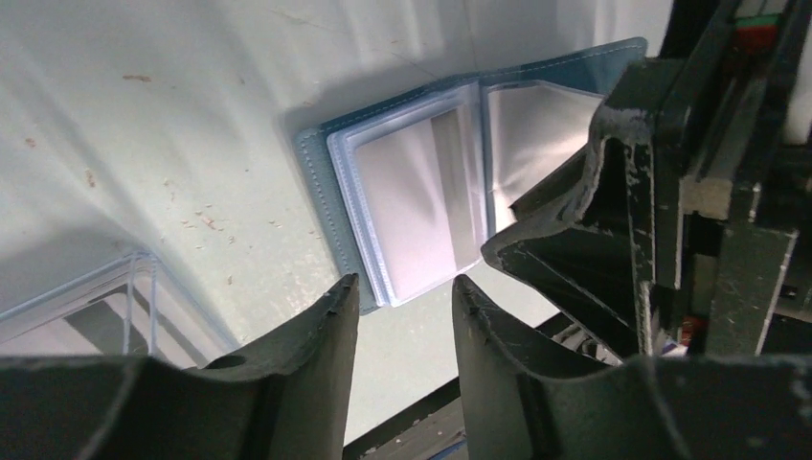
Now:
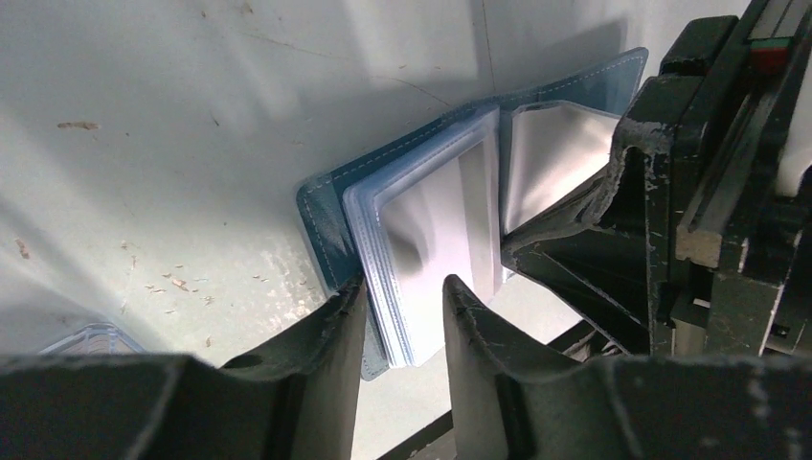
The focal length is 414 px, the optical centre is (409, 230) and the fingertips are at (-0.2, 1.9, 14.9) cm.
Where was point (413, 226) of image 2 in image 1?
[389, 178]
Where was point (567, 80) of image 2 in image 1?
[548, 61]
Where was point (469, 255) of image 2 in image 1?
[447, 217]
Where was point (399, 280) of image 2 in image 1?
[378, 228]
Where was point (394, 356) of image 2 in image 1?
[381, 297]
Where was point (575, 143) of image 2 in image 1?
[557, 120]
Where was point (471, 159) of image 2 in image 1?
[446, 124]
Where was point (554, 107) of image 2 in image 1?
[532, 87]
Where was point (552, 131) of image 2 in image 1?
[533, 109]
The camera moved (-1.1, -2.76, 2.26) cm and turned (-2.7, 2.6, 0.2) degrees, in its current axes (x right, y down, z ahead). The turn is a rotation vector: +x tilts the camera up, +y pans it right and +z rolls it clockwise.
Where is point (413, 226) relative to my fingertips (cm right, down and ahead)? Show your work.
Same point in image 1: (389, 178)
Lens distortion: small
Corrected for the turn = (389, 178) rotated by (2.7, -2.6, -0.2) degrees = (370, 158)
Parallax in y = 158 − 226 = -68 px
Pixels from centre = 158 − 230 = -72 px
Depth = (focal length × move down − pixels from centre × move ahead) / parallax = (414 × (-2.76) − (-72) × 2.26) / (-68) = (-1142.64 − (-162.72)) / (-68) = -979.92 / (-68) = 14.4 cm
Right of the camera = (x − centre x) × depth / focal length = (413 − 409) × 14.4 / 414 = 0.1 cm
Down from the camera = (y − centre y) × depth / focal length = (226 − 230) × 14.4 / 414 = -0.1 cm
Offset = (right, down, depth) − fingertips = (0.1, -0.1, 14.4) − (-0.2, 1.9, 14.9) = (0.3, -2.0, -0.5) cm
Between the fingers? maybe
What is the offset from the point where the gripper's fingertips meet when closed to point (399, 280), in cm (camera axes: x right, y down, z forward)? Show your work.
Same point in image 1: (378, 228)
Lens distortion: small
Corrected for the turn = (378, 228) rotated by (2.7, -2.6, -0.2) degrees = (359, 209)
Parallax in y = 209 − 280 = -71 px
Pixels from centre = 209 − 230 = -21 px
Depth = (focal length × move down − pixels from centre × move ahead) / parallax = (414 × (-2.76) − (-21) × 2.26) / (-71) = (-1142.64 − (-47.46)) / (-71) = -1095.18 / (-71) = 15.4 cm
Right of the camera = (x − centre x) × depth / focal length = (399 − 409) × 15.4 / 414 = -0.4 cm
Down from the camera = (y − centre y) × depth / focal length = (280 − 230) × 15.4 / 414 = 1.9 cm
Offset = (right, down, depth) − fingertips = (-0.4, 1.9, 15.4) − (-0.2, 1.9, 14.9) = (-0.2, 0.0, 0.5) cm
Between the fingers? yes
